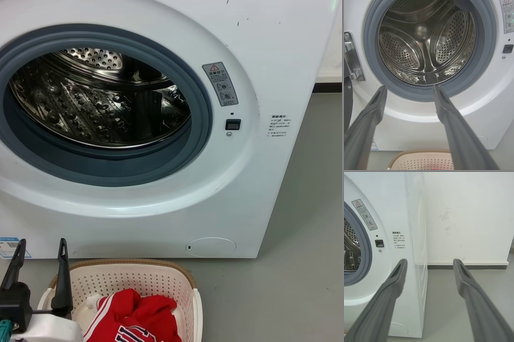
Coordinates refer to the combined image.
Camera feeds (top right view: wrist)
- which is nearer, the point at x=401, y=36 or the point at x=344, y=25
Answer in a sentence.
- Depth-wise, of the point at x=401, y=36 and the point at x=344, y=25, the nearer is the point at x=344, y=25.
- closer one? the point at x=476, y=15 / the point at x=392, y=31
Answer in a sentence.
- Between the point at x=476, y=15 and the point at x=392, y=31, the lens is nearest to the point at x=476, y=15.
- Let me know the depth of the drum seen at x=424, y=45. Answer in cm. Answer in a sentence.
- The distance from the camera to the drum seen at x=424, y=45 comes out to 67.9 centimetres.
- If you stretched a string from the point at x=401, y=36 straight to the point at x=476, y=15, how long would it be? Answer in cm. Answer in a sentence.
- As the crow flies, the point at x=401, y=36 to the point at x=476, y=15 is 43.9 centimetres.
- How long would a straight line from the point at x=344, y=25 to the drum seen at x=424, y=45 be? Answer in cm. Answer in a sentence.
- The distance of the point at x=344, y=25 from the drum seen at x=424, y=45 is about 46.9 centimetres.
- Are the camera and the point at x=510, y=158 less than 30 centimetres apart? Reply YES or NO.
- NO.
